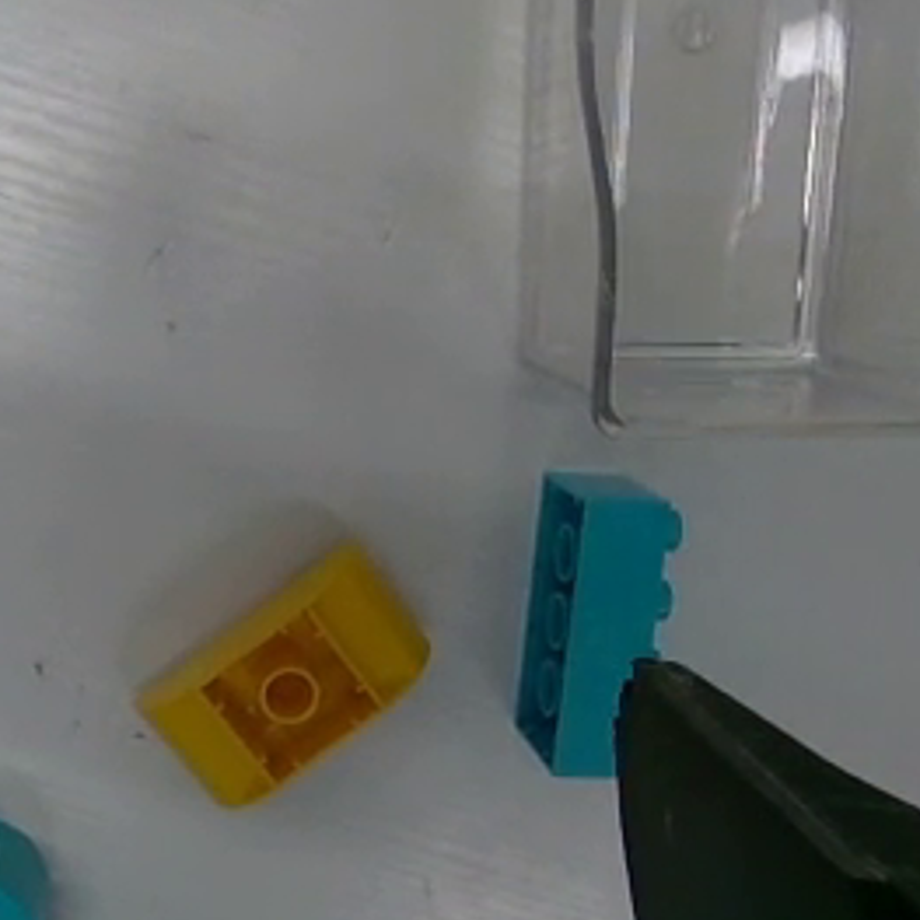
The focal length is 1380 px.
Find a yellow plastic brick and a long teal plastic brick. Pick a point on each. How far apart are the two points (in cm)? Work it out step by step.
Yellow plastic brick: at (327, 648), depth ≈ 30.3 cm
Long teal plastic brick: at (606, 533), depth ≈ 29.2 cm
Offset across the image ≈ 6.4 cm
Depth offset = 30.3 − 29.2 = 1.1 cm
Total distance = √(offset across the image² + depth offset²) = √(6.4² + 1.1²) = 6.5 cm
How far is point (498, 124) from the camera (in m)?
0.300
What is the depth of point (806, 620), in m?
0.334
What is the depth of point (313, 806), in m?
0.333
